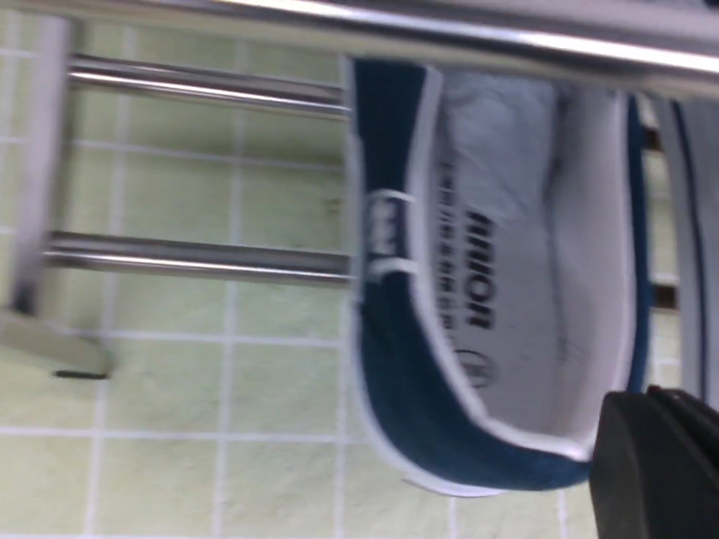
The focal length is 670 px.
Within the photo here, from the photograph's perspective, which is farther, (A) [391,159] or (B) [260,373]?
(B) [260,373]

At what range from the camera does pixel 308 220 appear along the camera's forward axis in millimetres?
299

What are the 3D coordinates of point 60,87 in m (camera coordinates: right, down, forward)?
(-0.099, -0.060, 0.229)

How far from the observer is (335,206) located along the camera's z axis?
0.989 feet

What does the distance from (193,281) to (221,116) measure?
0.075m

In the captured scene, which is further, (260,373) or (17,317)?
(260,373)

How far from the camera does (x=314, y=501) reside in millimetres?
274

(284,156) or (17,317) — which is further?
(284,156)

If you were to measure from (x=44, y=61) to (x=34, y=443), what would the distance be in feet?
0.467

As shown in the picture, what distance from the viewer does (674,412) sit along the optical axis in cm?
10.4

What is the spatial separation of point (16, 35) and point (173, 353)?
0.507 ft

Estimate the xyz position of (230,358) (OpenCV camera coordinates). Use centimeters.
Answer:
(-5.3, 3.7, 28.1)

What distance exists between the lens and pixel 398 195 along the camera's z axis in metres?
0.152

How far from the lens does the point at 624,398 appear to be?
10.9 centimetres

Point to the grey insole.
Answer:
(520, 248)

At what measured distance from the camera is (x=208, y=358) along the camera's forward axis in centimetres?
28.0

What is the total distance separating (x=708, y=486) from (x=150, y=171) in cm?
25.6

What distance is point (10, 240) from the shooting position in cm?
28.0
